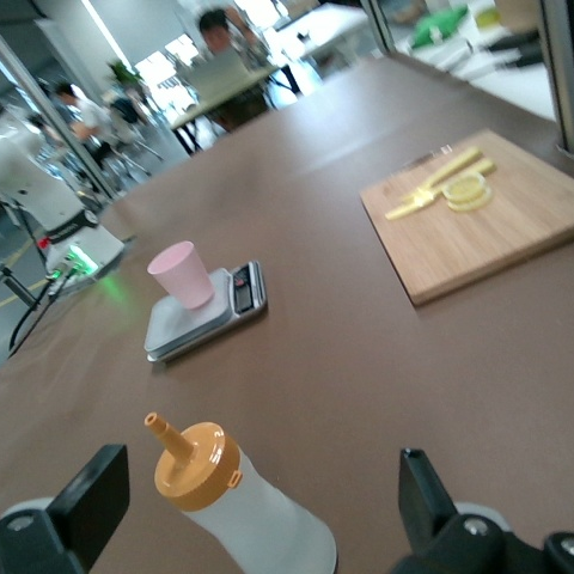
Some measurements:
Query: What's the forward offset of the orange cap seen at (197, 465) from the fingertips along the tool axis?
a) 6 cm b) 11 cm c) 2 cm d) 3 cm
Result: b) 11 cm
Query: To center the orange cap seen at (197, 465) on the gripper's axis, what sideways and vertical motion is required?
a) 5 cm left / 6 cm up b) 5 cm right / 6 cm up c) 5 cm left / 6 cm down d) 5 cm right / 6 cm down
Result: c) 5 cm left / 6 cm down
